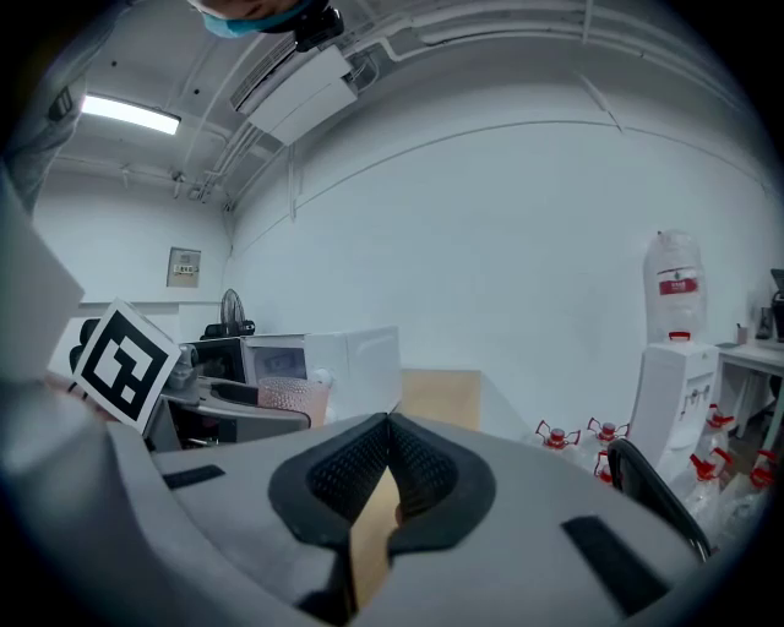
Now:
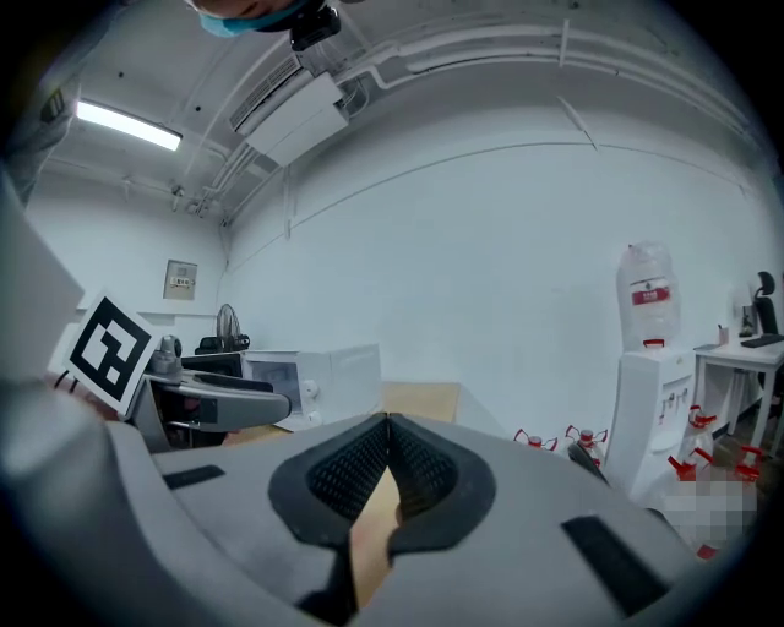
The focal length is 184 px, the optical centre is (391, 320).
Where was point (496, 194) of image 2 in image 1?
[520, 169]
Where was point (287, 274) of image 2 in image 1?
[293, 256]
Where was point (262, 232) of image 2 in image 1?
[267, 213]
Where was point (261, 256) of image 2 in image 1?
[266, 238]
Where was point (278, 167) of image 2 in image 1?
[283, 146]
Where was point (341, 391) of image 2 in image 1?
[358, 381]
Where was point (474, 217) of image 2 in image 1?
[497, 192]
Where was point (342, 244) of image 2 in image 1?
[352, 221]
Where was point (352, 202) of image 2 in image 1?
[362, 178]
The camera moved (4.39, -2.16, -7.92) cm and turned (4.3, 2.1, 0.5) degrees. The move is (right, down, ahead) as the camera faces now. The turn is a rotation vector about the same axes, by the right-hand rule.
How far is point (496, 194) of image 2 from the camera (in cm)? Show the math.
Match in image 1: (520, 169)
Lens distortion: too large to triangulate
Depth: about 84.7 cm
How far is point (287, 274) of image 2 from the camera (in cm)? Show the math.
Match in image 1: (293, 256)
Lens distortion: too large to triangulate
Depth: about 152.7 cm
